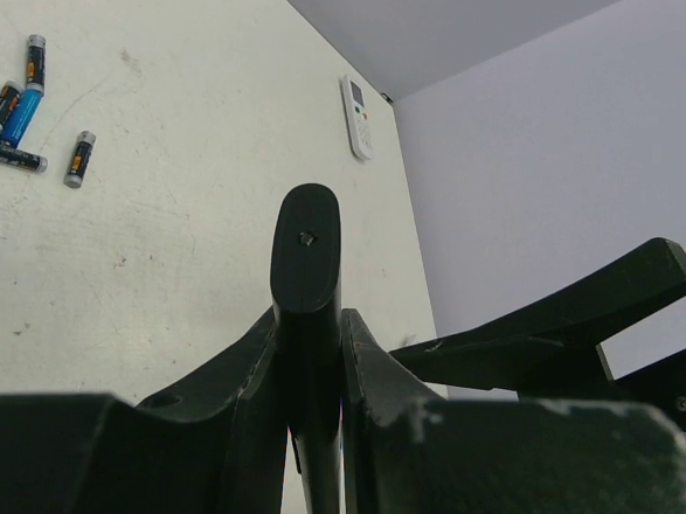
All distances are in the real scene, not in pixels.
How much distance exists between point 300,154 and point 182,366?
0.322m

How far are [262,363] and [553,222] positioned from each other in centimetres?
80.8

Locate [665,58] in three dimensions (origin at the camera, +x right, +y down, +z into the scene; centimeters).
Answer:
(52.5, -32.2, 75.7)

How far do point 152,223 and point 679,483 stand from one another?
1.193ft

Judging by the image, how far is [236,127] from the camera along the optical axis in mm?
474

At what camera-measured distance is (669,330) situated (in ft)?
2.270

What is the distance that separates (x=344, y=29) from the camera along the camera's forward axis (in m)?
0.779

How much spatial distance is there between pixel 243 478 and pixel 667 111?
0.902 m

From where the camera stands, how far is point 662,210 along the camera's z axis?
2.374 feet

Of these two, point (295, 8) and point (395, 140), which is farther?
point (395, 140)

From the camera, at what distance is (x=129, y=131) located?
0.352 m

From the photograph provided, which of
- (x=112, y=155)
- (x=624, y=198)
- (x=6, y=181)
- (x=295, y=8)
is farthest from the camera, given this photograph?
(x=624, y=198)

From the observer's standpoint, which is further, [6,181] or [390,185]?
[390,185]

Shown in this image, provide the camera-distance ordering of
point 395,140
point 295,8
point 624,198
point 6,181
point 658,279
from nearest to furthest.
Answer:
point 658,279 < point 6,181 < point 295,8 < point 624,198 < point 395,140

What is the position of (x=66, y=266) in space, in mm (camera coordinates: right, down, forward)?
(-174, 6, 283)

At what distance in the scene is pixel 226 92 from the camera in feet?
1.551

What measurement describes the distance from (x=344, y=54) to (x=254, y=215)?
19.96 inches

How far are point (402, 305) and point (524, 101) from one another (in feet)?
1.511

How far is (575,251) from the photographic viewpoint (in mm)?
775

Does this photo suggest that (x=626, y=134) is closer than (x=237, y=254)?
No

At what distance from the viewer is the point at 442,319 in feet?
2.852

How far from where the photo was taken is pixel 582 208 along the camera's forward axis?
2.565 feet

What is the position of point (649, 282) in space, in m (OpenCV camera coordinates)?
(0.112, 0.009, 0.169)
